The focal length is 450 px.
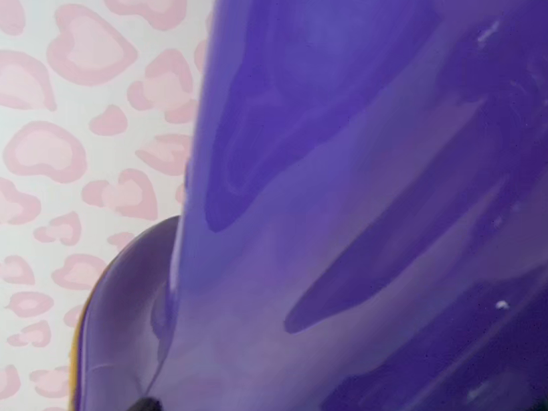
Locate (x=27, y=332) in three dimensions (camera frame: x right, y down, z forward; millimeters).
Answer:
(-300, 145, 660)

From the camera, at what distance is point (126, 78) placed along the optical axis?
0.49 metres

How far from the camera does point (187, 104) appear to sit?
0.52 m

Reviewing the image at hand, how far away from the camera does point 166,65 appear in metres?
0.49

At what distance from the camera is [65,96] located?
1.629 ft

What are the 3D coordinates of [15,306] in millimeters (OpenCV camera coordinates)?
(-303, 110, 635)

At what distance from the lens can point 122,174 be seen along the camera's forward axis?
0.56 meters

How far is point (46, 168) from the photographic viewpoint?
53.7 cm

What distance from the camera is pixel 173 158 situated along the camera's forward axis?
1.819 ft

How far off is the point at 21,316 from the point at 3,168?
0.20 m

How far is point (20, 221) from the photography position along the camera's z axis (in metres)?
0.57

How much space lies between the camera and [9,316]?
0.64 m

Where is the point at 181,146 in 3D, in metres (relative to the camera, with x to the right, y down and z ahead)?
(-0.099, -0.065, 0.548)
